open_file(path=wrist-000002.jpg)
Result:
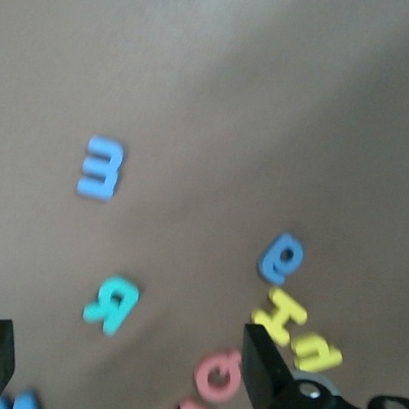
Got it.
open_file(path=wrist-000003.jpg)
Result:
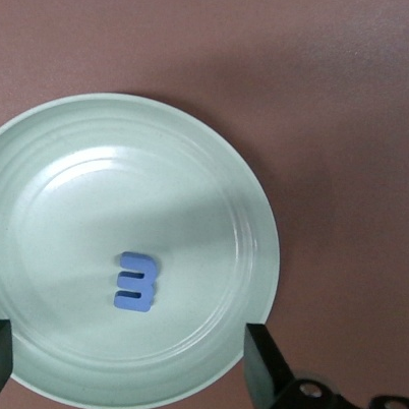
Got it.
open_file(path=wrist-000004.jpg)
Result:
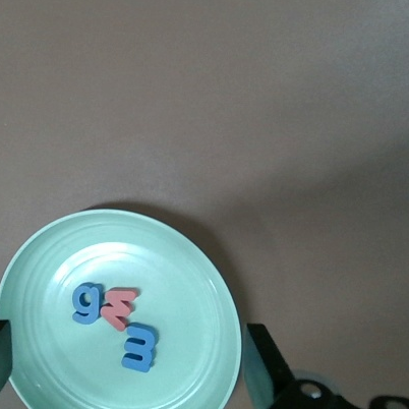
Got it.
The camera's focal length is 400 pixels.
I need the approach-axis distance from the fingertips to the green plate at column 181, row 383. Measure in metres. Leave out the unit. 0.145
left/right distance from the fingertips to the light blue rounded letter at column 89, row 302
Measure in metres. 0.044 to the left
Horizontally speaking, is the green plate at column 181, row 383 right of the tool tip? Yes
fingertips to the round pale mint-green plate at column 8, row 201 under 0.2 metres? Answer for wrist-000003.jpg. Yes
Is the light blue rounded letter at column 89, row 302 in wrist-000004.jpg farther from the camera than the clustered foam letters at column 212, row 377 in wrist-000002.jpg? Yes
